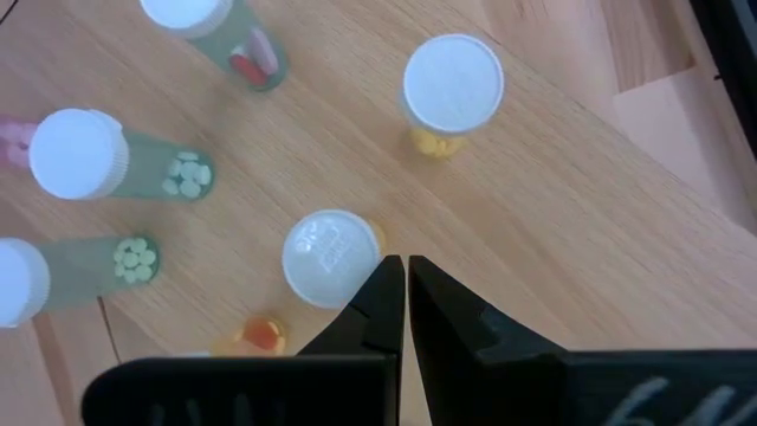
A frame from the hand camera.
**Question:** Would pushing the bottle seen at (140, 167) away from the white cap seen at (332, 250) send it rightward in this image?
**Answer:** no

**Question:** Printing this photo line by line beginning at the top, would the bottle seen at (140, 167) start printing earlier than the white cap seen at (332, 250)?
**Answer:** yes

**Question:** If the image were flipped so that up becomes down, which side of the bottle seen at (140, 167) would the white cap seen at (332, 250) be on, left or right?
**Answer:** right

